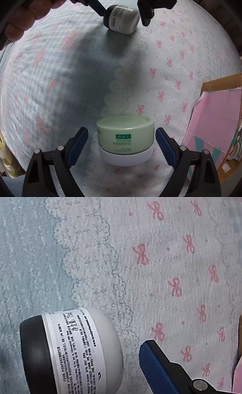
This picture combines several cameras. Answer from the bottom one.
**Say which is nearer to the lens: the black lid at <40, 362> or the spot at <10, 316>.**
The black lid at <40, 362>

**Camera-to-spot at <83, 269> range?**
146 millimetres

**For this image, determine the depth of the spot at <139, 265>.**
165 millimetres

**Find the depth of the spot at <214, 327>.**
203 millimetres

